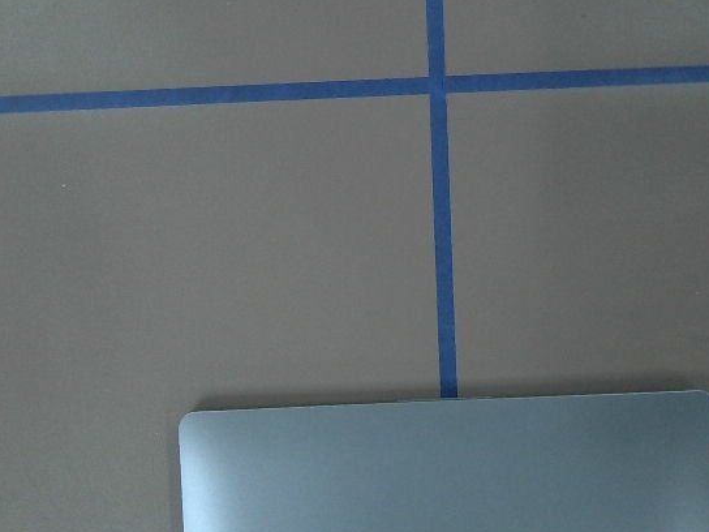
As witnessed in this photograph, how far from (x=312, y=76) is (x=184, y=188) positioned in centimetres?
10.0

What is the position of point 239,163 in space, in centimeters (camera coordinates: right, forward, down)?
(-6.8, 35.7, -6.0)

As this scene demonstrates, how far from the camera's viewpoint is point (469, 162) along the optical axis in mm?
355

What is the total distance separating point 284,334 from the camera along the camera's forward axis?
355 millimetres

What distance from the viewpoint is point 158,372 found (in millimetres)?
356

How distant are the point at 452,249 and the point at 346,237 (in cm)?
6.3

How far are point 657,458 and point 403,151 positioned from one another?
22.9 cm

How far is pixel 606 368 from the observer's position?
35.2 centimetres

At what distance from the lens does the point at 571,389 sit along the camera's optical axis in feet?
1.154

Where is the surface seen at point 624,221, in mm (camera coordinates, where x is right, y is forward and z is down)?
(157, 353, -26)

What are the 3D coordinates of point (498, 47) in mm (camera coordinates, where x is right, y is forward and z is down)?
(84, 356, -127)

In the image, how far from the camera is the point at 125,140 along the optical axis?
1.176 ft

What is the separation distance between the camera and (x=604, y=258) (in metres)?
0.353

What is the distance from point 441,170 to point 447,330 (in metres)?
0.094

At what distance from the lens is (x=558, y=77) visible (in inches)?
13.96

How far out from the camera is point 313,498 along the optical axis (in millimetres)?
347

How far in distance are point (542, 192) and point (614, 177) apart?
4.2 cm

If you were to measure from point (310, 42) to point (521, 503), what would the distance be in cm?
29.4
